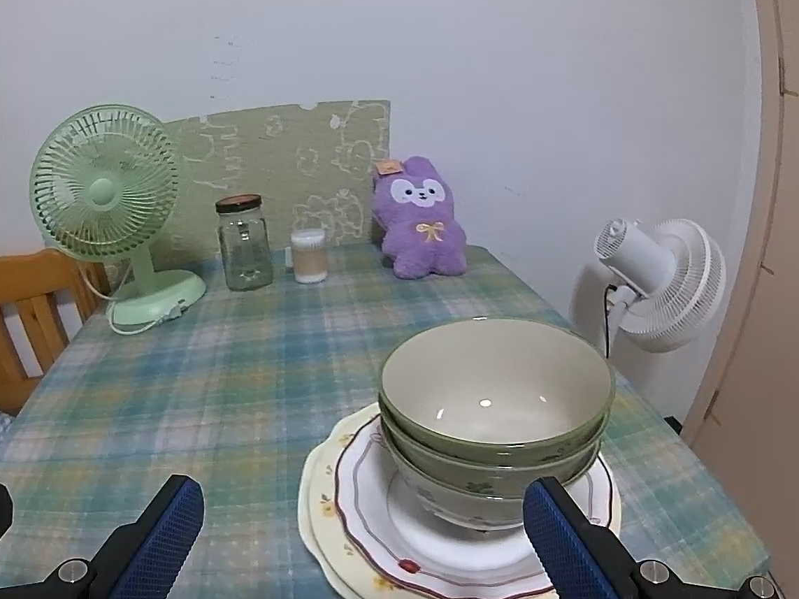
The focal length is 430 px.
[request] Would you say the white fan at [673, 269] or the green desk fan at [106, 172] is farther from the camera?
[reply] The white fan sits farther back.
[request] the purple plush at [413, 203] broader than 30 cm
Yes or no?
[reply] No.
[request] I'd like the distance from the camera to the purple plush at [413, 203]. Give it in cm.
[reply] Approximately 63.4 cm.
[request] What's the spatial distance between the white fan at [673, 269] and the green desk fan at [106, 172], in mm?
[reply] Somewhere around 930 mm.
